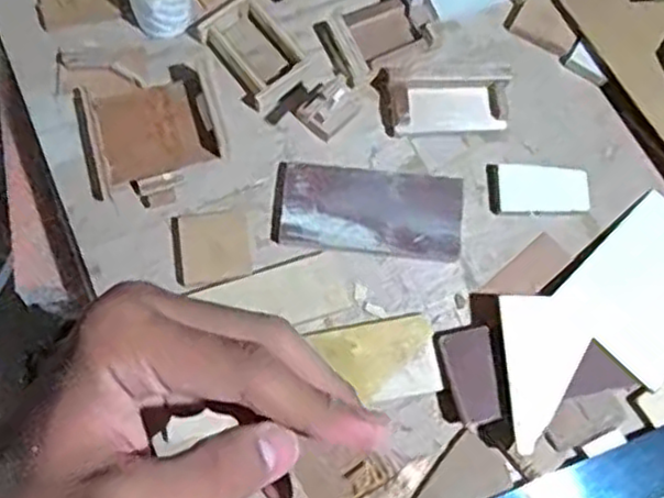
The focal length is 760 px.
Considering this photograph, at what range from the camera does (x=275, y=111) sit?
0.870 m

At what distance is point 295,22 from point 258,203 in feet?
0.754

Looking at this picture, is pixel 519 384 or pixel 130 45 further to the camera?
pixel 130 45

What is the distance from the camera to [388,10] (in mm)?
880

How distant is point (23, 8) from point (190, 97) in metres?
0.246

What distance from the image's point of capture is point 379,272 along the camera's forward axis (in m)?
0.817

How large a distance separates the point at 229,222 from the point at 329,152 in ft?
0.449

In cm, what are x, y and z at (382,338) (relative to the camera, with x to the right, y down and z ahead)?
(5.1, 9.2, 79.0)

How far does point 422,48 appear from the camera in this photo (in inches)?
34.45

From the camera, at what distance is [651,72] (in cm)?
89.4

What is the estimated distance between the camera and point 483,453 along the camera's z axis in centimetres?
77.9

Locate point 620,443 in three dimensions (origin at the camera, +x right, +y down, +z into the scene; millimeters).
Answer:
(288, 195, 780)

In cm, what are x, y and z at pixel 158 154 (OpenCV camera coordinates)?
(-19.0, -10.4, 82.4)

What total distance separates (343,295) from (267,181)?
15.3cm

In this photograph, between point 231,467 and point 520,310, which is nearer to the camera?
point 231,467

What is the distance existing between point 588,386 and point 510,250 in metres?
0.164

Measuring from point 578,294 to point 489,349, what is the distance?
0.391 ft

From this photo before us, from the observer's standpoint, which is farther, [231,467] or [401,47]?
[401,47]

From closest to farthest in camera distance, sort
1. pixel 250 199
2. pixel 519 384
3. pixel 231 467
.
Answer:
pixel 231 467 → pixel 519 384 → pixel 250 199

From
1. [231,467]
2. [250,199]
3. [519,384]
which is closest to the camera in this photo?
[231,467]

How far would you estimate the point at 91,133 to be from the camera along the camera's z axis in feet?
2.707

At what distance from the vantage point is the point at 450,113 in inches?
34.35

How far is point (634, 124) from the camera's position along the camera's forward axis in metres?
0.887
